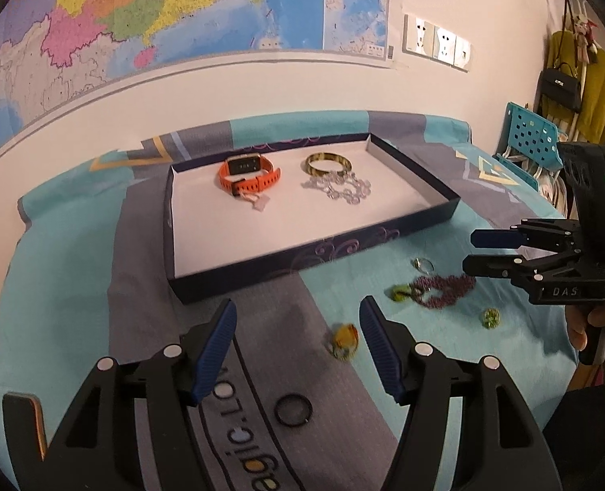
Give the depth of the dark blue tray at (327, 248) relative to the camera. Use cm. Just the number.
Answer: 19.1
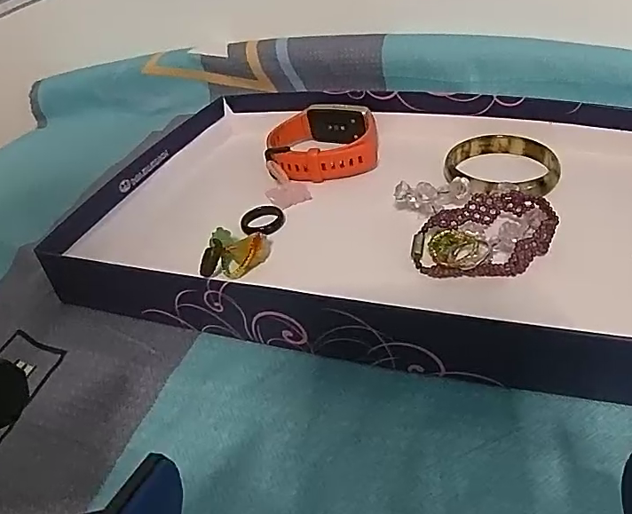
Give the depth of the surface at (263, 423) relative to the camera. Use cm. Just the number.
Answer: 18.0
